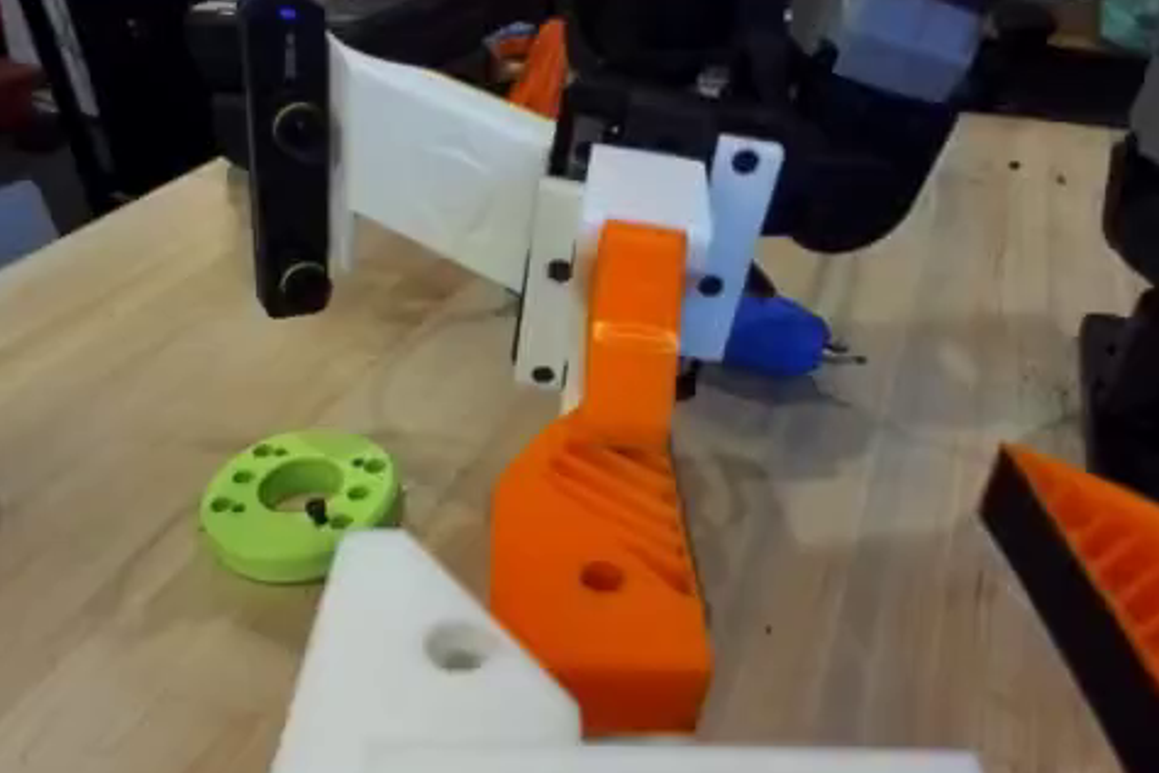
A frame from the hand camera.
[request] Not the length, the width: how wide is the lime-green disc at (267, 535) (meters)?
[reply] 0.087
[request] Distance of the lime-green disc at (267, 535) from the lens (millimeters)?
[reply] 379
